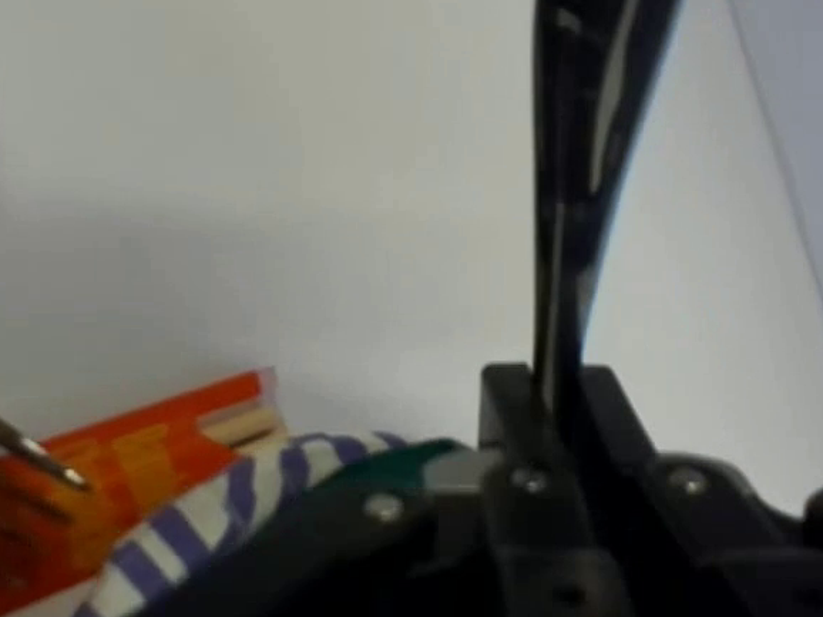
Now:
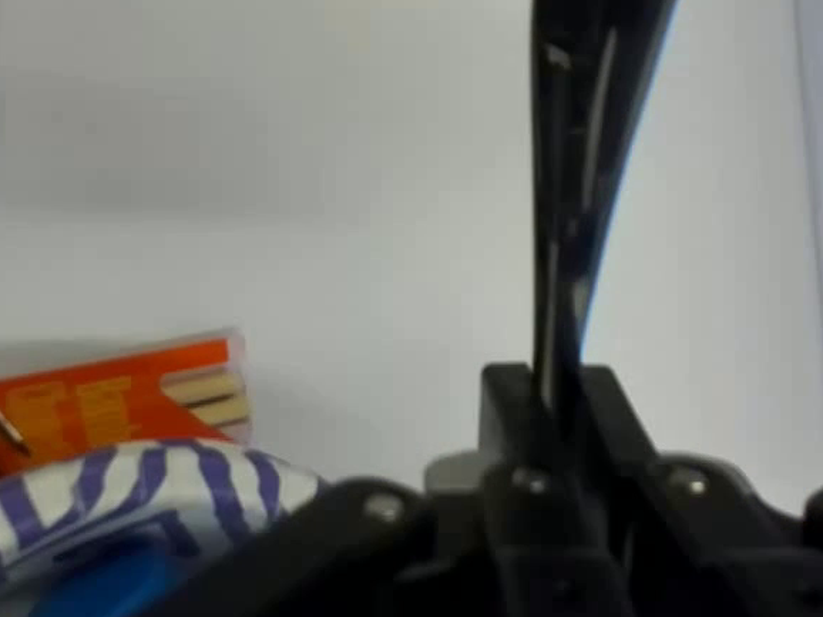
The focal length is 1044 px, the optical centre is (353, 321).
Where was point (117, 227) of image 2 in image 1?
[139, 268]
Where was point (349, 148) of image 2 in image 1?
[362, 182]
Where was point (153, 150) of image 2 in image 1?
[168, 189]
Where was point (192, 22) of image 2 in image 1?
[194, 63]
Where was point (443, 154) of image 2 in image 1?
[454, 185]
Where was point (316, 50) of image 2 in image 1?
[318, 87]
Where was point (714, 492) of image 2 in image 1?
on the gripper
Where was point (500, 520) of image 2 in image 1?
on the gripper
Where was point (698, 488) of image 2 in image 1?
on the gripper
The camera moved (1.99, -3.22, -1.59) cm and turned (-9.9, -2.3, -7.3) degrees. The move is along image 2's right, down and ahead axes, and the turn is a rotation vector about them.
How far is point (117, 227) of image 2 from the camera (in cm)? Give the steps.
Same point in image 1: (139, 268)
Lens distortion: small
Corrected for the turn = (139, 268) rotated by (9.9, 2.3, 7.3) degrees = (198, 60)
Shift in y = 60 - 227 = -167 px
Pixels from centre = 60 - 321 = -261 px
Depth = (focal length · move down - pixels from centre · move ahead) / shift = (1044 · (-3.22) - (-261) · (-1.59)) / (-167) = (-3361.68 - 414.99) / (-167) = -3776.67 / (-167) = 22.6 cm
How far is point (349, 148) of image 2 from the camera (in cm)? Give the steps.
Same point in image 1: (362, 182)
Lens distortion: small
Corrected for the turn = (362, 182) rotated by (9.9, 2.3, 7.3) degrees = (435, -3)
Shift in y = -3 - 148 = -151 px
Pixels from centre = -3 - 321 = -324 px
Depth = (focal length · move down - pixels from centre · move ahead) / shift = (1044 · (-3.22) - (-324) · (-1.59)) / (-151) = (-3361.68 - 515.16) / (-151) = -3876.84 / (-151) = 25.7 cm
